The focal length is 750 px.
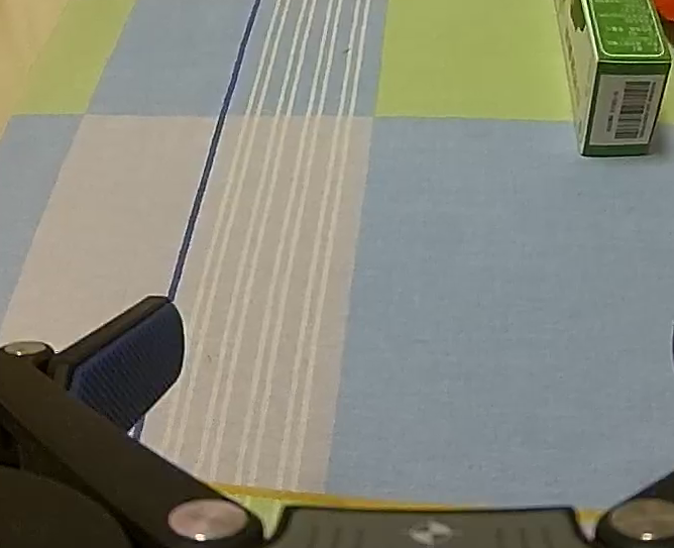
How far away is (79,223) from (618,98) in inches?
9.25

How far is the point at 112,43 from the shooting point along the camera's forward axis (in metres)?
0.384

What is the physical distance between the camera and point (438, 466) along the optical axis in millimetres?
250

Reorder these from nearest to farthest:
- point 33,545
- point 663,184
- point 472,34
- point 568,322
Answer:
point 33,545
point 568,322
point 663,184
point 472,34

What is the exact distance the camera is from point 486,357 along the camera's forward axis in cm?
26.7

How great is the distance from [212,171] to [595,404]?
0.617 feet

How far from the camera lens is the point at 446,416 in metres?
0.259

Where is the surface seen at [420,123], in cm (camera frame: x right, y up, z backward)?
(3.7, 6.6, -32.7)

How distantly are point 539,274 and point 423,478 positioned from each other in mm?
91

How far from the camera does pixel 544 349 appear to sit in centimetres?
26.5

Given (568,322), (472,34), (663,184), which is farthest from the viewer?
(472,34)

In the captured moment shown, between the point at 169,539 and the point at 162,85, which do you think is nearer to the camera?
the point at 169,539

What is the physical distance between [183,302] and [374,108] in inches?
4.86

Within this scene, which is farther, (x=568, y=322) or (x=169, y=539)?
(x=568, y=322)

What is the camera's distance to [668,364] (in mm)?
253

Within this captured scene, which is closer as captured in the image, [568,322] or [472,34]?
[568,322]

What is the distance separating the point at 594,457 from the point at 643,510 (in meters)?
0.192

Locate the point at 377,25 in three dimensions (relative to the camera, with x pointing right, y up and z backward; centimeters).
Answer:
(2.0, 12.5, -36.5)

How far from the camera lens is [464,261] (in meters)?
0.288

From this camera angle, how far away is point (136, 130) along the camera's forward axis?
34.9cm

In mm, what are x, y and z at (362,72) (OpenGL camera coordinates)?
(12, 95, -349)

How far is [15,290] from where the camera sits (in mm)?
311
